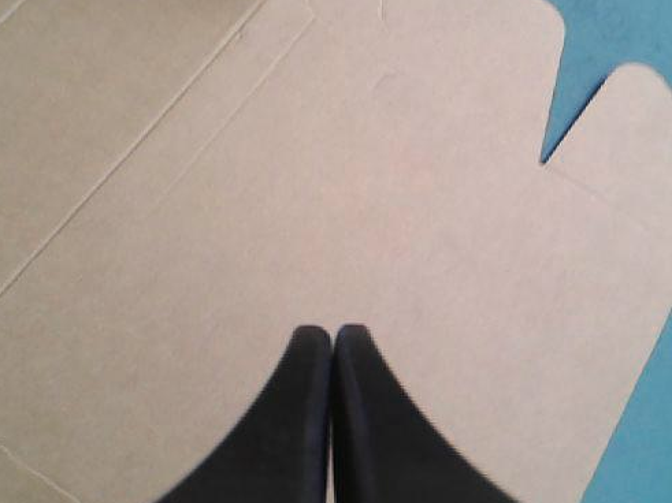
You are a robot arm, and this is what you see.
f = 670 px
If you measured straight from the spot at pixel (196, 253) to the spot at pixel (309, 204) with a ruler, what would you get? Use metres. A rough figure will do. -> Around 0.06 m.
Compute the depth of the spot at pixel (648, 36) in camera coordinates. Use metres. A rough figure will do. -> Somewhere near 0.42 m.
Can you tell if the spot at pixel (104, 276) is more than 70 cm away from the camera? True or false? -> False.
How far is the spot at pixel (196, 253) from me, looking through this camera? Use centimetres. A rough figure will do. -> Somewhere near 34 cm.
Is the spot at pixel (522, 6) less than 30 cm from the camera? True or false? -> False.
